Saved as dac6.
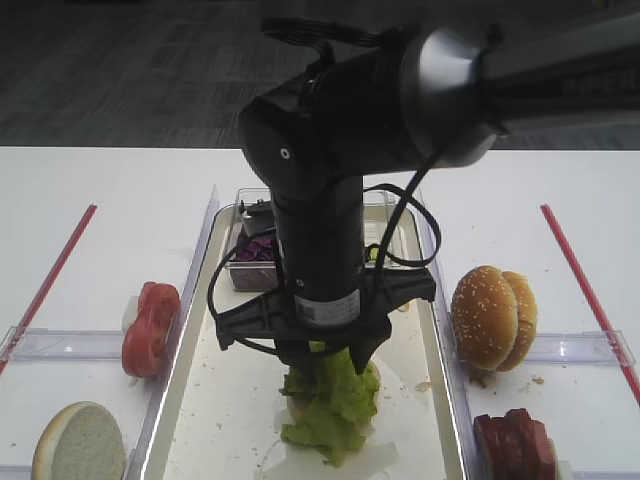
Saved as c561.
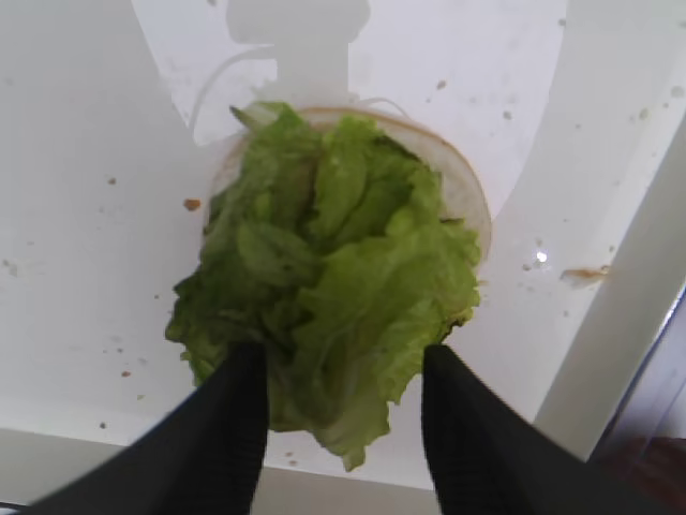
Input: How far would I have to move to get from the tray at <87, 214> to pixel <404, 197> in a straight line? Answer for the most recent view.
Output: Between the tray at <87, 214> and pixel <404, 197>, the distance is 4.0 in.
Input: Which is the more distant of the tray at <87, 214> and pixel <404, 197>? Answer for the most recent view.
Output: Looking at the tray at <87, 214> and pixel <404, 197>, the one further back is the tray at <87, 214>.
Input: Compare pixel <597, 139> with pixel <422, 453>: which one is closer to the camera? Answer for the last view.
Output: Depth-wise, of pixel <597, 139> and pixel <422, 453>, the nearer is pixel <422, 453>.
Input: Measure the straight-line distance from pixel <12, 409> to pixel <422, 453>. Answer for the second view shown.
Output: Straight-line distance, pixel <12, 409> to pixel <422, 453>: 6.9 in.
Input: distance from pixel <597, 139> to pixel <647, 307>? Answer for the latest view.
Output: The Euclidean distance from pixel <597, 139> to pixel <647, 307> measures 2.3 in.
